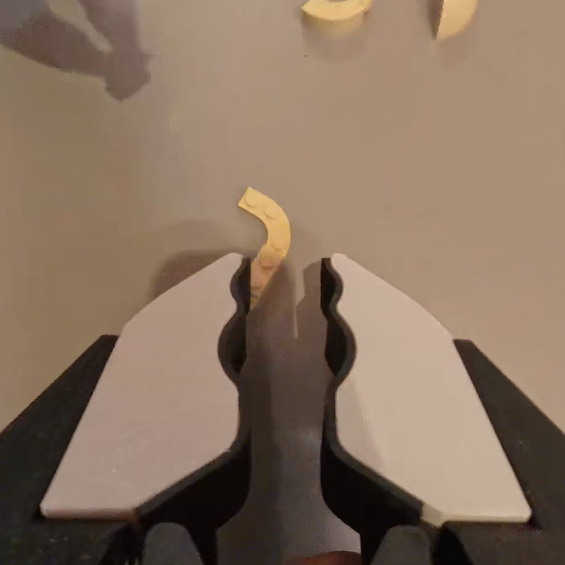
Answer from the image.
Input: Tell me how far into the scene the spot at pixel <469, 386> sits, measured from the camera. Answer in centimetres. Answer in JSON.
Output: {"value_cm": 8.3}
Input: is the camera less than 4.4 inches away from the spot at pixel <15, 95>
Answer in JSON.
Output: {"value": false}
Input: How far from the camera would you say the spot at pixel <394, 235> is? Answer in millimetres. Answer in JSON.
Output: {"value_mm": 160}
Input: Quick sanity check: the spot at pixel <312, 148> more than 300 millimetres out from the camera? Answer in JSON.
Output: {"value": false}
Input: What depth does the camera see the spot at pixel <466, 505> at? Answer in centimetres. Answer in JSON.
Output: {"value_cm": 6.3}
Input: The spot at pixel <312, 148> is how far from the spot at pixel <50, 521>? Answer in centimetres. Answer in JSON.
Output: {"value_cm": 13.9}
